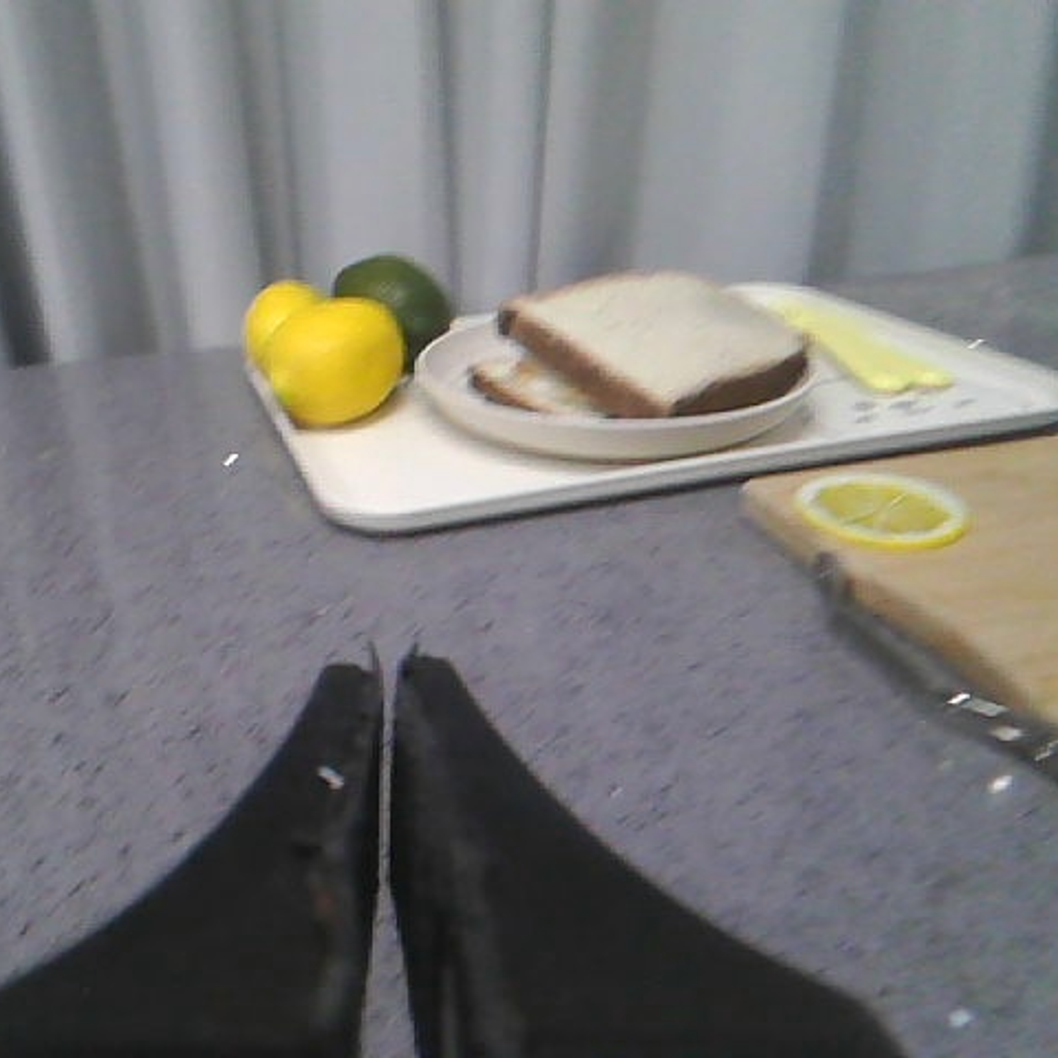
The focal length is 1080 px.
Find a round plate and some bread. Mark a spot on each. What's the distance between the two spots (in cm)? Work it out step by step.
Round plate: pixel (439, 373), depth ~ 58.6 cm
Bread: pixel (655, 342), depth ~ 51.7 cm
Difference in the image plane ~ 10.0 cm
Depth difference = 58.6 - 51.7 = 6.9 cm
Distance = sqrt(difference in the image plane**2 + depth difference**2) = sqrt(10.0**2 + 6.9**2) = 12.1 cm
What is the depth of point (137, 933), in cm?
6.7
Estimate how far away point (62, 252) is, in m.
0.686
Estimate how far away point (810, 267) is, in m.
0.814
